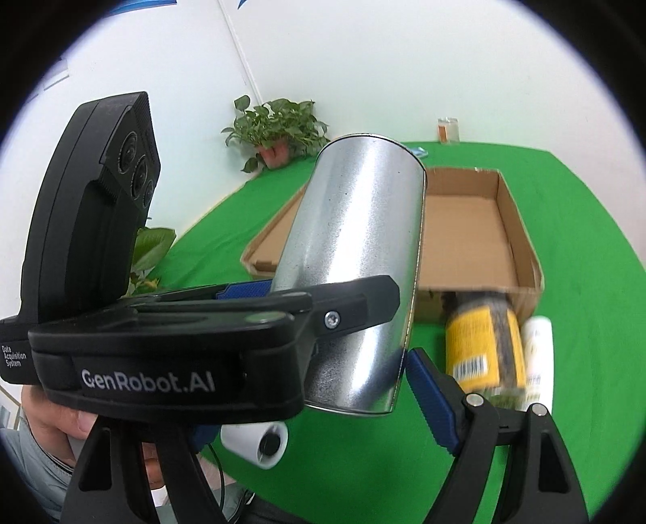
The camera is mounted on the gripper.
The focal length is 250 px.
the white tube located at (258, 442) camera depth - 8.0 inches
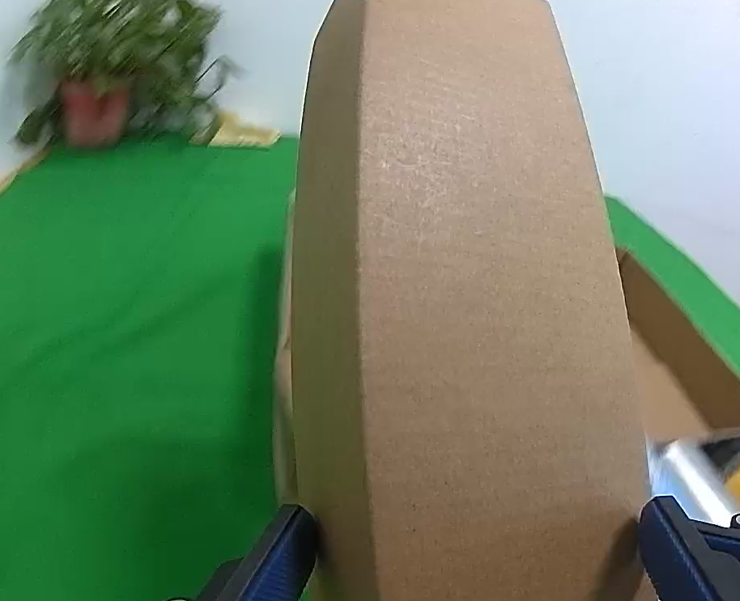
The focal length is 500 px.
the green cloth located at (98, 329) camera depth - 17.2 inches
